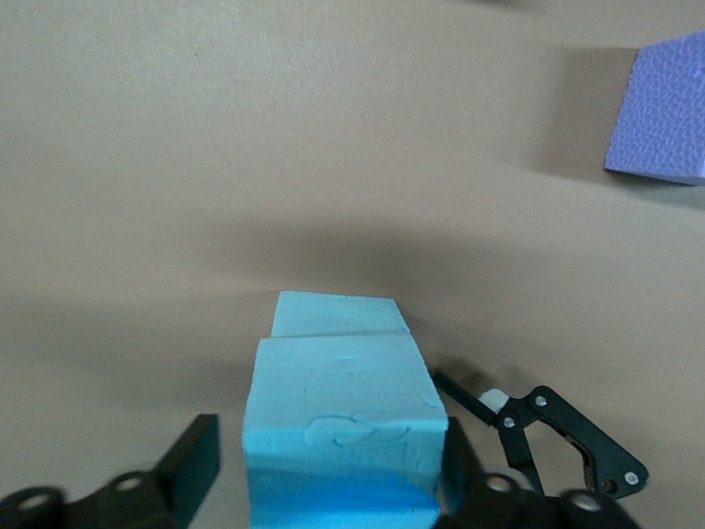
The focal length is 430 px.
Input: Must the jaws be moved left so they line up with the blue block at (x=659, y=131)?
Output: Nope
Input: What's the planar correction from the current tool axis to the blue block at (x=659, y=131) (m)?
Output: 0.146 m right, 0.121 m up
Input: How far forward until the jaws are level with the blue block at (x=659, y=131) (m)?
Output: Approximately 0.036 m
